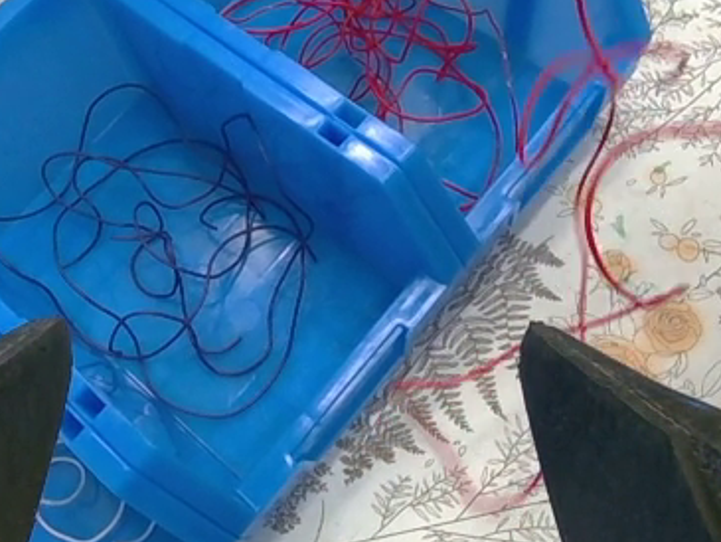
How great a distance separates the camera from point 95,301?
40.9 centimetres

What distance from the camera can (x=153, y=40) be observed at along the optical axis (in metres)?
0.356

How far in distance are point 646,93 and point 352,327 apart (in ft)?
0.688

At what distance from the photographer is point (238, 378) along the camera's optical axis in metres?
0.394

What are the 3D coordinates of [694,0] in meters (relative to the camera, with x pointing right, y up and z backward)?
(0.192, 0.156, -0.455)

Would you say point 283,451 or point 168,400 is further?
point 168,400

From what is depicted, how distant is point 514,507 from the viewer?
1.218 ft

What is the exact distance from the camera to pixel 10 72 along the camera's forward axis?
1.184 ft

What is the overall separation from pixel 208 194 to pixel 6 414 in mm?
306

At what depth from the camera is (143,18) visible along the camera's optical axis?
13.47 inches

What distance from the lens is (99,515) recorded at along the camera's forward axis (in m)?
0.372

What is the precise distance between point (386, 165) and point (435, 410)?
139mm

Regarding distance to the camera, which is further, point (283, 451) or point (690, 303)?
point (690, 303)

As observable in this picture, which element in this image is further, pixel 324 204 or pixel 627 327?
pixel 627 327

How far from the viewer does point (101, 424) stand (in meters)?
0.281

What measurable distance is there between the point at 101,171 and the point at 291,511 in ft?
0.701

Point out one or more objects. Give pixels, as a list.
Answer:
- red cables (368,12)

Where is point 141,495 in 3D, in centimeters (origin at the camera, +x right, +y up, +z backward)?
(-8.0, -8.2, -28.0)
